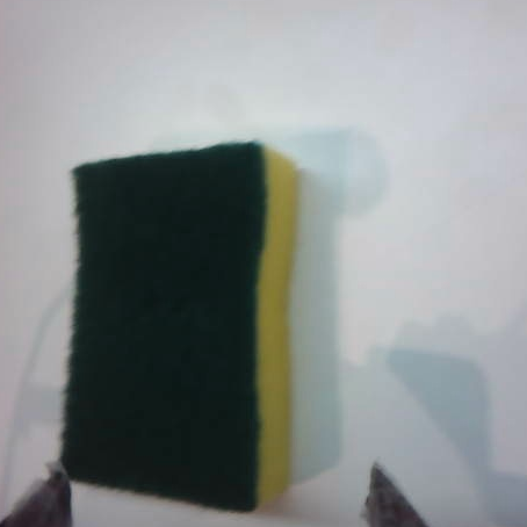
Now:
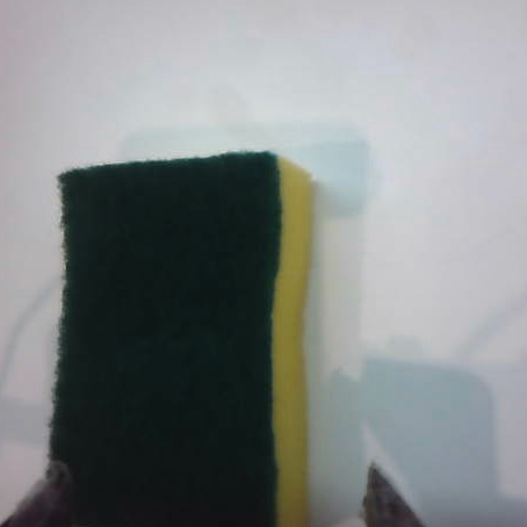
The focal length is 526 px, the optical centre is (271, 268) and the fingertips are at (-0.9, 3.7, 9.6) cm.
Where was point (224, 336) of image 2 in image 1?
[215, 308]
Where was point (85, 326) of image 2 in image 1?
[95, 305]
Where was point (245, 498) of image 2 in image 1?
[233, 449]
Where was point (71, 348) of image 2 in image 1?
[83, 324]
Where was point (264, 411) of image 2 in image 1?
[248, 372]
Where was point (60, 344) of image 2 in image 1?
[74, 320]
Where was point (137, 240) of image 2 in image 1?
[140, 225]
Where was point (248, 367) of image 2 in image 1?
[236, 335]
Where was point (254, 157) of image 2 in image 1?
[242, 147]
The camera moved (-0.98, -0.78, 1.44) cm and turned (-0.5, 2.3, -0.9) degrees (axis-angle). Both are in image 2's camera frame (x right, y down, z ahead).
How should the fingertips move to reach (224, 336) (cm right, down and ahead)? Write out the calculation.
Match in image 1: (215, 308)
Lens distortion: small
With the camera's turn undone = (215, 308) rotated by (0.5, -2.3, 0.9) degrees = (193, 303)
Shift in y = 303 - 336 = -33 px
Pixels from centre = 303 - 268 = 35 px
Depth = (focal length · move down - pixels from centre · move ahead) / shift = (526 · (-0.78) - 35 · 1.44) / (-33) = (-410.28 - 50.4) / (-33) = -460.68 / (-33) = 14.0 cm
Right of the camera = (x - centre x) · depth / focal length = (224 - 271) · 14.0 / 526 = -1.3 cm
Down from the camera = (y - centre y) · depth / focal length = (336 - 268) · 14.0 / 526 = 1.8 cm
Offset = (right, down, depth) - fingertips = (-1.3, 1.8, 14.0) - (-0.9, 3.7, 9.6) = (-0.4, -1.9, 4.4) cm
Between the fingers? no
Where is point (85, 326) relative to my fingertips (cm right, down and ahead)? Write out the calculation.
Match in image 1: (95, 305)
Lens distortion: small
With the camera's turn undone = (95, 305) rotated by (0.5, -2.3, 0.9) degrees = (71, 298)
Shift in y = 298 - 326 = -28 px
Pixels from centre = 298 - 268 = 30 px
Depth = (focal length · move down - pixels from centre · move ahead) / shift = (526 · (-0.78) - 30 · 1.44) / (-28) = (-410.28 - 43.2) / (-28) = -453.48 / (-28) = 16.2 cm
Right of the camera = (x - centre x) · depth / focal length = (85 - 271) · 16.2 / 526 = -5.7 cm
Down from the camera = (y - centre y) · depth / focal length = (326 - 268) · 16.2 / 526 = 1.8 cm
Offset = (right, down, depth) - fingertips = (-5.7, 1.8, 16.2) - (-0.9, 3.7, 9.6) = (-4.8, -1.9, 6.6) cm
Between the fingers? no
